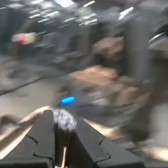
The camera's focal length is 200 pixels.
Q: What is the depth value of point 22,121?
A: Approximately 2.3 feet
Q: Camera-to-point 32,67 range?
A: Approximately 14.7 feet
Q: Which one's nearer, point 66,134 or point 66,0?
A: Point 66,134
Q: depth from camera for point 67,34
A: Approximately 14.3 feet
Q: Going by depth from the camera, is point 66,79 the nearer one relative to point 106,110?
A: No
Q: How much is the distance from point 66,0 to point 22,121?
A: Approximately 13.5 feet
